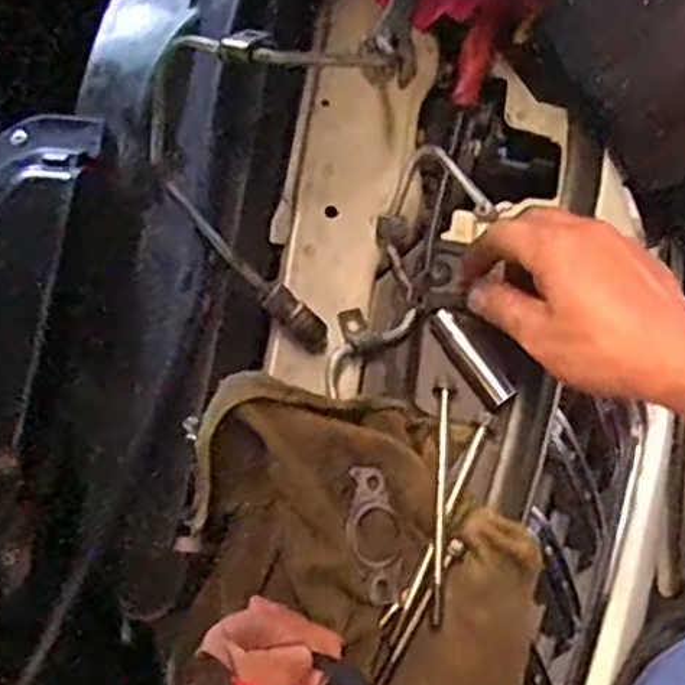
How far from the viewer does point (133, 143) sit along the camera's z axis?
0.499 m

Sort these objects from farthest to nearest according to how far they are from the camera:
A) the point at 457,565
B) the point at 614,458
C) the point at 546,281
the point at 614,458
the point at 457,565
the point at 546,281

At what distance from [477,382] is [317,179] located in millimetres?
152

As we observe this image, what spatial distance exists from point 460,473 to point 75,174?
0.870ft

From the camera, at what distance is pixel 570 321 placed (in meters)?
0.422

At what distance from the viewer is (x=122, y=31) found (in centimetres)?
52.9

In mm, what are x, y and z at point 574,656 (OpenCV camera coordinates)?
(160, 217, 596)

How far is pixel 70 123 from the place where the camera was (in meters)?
0.496

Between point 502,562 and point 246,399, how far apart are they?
0.586 feet

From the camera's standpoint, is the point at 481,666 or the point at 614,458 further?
the point at 614,458

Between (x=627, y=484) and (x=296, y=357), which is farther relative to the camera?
(x=627, y=484)

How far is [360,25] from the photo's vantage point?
1.832ft

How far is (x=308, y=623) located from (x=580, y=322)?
0.200 m

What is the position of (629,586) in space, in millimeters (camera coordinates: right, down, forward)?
(212, 180, 638)

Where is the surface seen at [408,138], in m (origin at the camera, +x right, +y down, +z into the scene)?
(0.040, -0.124, 0.535)

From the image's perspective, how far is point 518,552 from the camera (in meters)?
0.484

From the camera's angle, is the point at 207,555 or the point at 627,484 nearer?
the point at 207,555

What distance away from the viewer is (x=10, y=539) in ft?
1.497

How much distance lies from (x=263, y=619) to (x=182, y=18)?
0.342 m

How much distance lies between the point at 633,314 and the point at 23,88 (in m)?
0.399

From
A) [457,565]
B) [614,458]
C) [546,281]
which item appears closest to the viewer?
[546,281]

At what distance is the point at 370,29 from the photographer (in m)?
0.557

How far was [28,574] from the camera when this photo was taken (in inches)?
17.96
